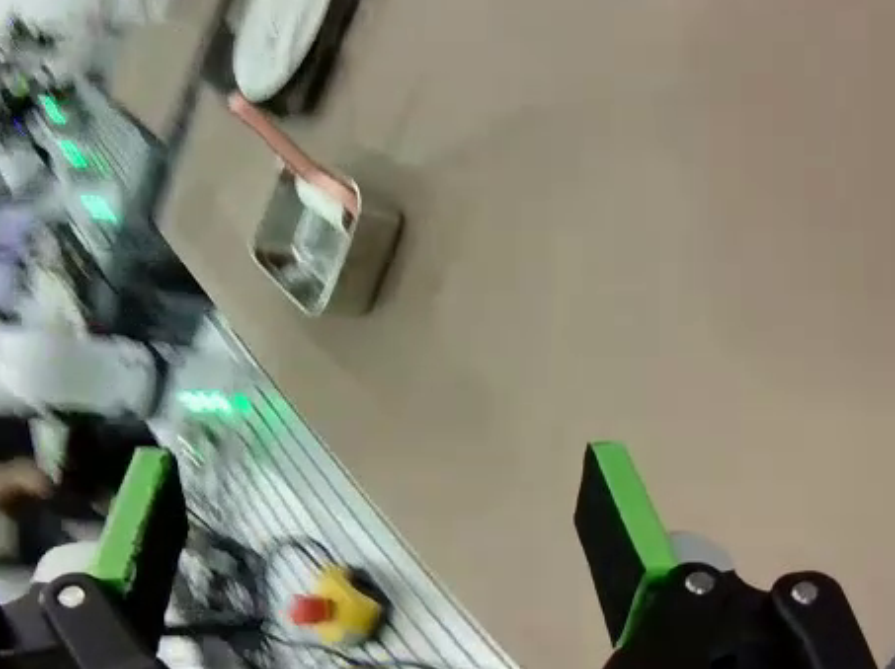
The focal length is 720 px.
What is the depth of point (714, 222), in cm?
40.6
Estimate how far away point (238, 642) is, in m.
0.984
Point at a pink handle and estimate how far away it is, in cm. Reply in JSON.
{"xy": [303, 164], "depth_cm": 65.1}
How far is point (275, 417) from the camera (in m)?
1.041
